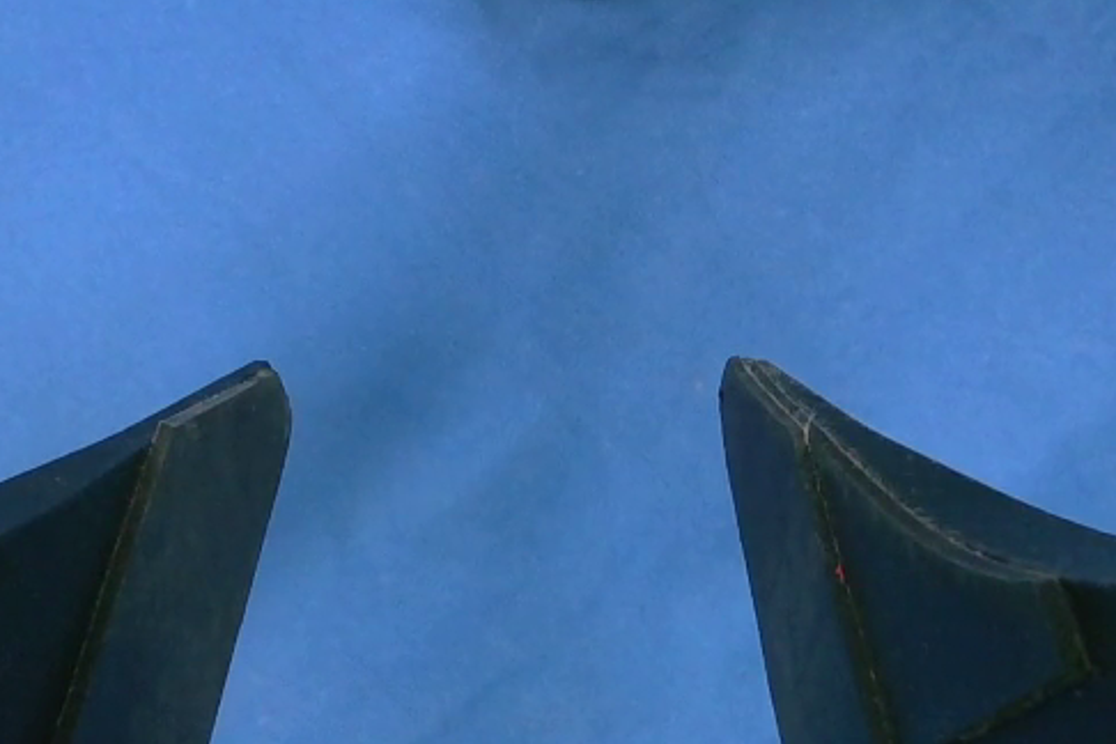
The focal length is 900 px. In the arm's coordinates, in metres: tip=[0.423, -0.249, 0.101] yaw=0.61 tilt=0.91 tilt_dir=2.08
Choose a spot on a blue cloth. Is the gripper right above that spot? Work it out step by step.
Blue cloth: at (194, 83)
Going straight down, the gripper lands at: (473, 353)
Error right in the image ≈ -0.067 m
Error up in the image ≈ 0.064 m
Image right, in the arm's axes = (cos(yaw), sin(yaw)) = (cos(0.61), sin(0.61)) = (0.820, 0.573)
Image up, in the arm's axes = (-sin(yaw), cos(yaw)) = (-0.573, 0.820)
Move = error right × image right + error up × image up = -0.067 × (0.820, 0.573) + 0.064 × (-0.573, 0.820) = (-0.092, 0.014) m
Goal = tip + move = (0.423, -0.249) + (-0.092, 0.014) = (0.331, -0.235) m
Distance to move = √((-0.092)² + 0.014²) = 0.093 m
Lined up (within 0.02 m)? 0.093 ≥ 0.02, so no
